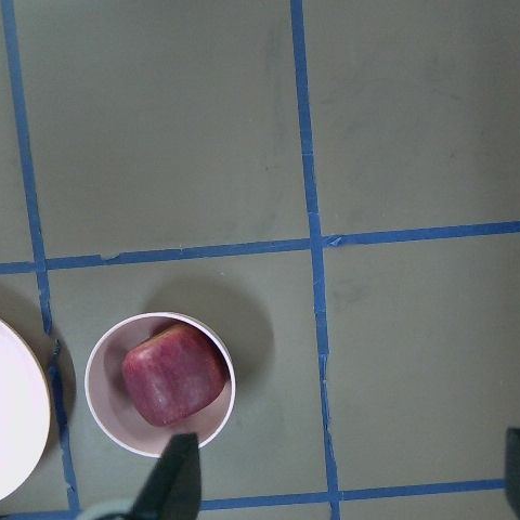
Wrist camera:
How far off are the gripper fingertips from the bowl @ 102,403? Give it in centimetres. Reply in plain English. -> The distance from the fingertips to the bowl @ 102,403 is 31.1cm.
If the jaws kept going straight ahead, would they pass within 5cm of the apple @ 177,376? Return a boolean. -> False
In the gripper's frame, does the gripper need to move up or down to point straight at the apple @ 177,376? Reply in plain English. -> To aim directly at the apple @ 177,376, the end effector must shift, in its own frame, down.
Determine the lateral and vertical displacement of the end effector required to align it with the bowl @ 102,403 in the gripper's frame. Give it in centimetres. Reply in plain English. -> To center the bowl @ 102,403 on the tool axis, the gripper moves 18.4cm to the left and 8.2cm down.
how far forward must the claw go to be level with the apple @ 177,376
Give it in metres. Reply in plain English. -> The axial distance from the jaws to the apple @ 177,376 is 0.219m.
